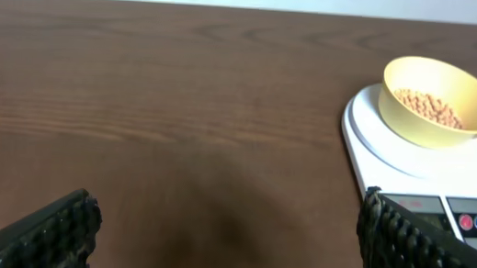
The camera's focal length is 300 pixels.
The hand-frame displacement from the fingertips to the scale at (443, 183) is 217mm to the right, 132mm down and 167mm forward.
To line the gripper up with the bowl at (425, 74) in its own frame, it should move 235mm to the right and 52mm down.
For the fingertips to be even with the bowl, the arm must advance 269mm.
